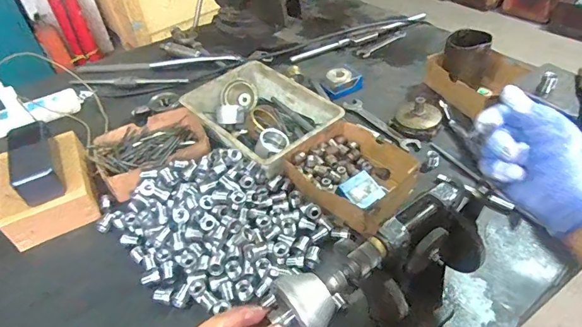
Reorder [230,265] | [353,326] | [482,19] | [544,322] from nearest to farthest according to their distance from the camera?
[353,326]
[230,265]
[544,322]
[482,19]

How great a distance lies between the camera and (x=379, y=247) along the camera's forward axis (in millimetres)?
333

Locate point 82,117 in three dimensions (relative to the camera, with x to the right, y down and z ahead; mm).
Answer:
(-432, -95, 831)

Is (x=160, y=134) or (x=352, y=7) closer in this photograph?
(x=160, y=134)

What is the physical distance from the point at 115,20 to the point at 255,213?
1.965 m

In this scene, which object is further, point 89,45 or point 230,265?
point 89,45

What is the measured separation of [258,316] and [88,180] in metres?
0.429

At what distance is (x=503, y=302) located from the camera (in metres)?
0.466

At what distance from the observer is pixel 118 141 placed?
0.690 meters

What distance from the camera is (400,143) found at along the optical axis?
683 millimetres

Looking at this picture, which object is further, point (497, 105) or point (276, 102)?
point (276, 102)

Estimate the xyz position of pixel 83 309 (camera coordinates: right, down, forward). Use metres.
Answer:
(-0.264, 0.186, 0.510)

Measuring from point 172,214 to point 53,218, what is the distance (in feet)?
0.558

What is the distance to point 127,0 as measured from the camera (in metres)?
1.966

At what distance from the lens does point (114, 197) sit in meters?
0.617

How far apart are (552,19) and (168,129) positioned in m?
2.425

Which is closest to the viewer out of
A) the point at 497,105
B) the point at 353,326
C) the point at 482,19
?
the point at 497,105

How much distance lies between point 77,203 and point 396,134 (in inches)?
20.15

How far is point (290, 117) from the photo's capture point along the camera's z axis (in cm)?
70.7

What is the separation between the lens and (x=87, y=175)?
2.030 ft

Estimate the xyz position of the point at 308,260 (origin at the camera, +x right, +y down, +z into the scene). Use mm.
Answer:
(23, 122, 505)

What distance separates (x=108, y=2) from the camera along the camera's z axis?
2.027 m

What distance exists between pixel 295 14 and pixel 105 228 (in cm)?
63.8
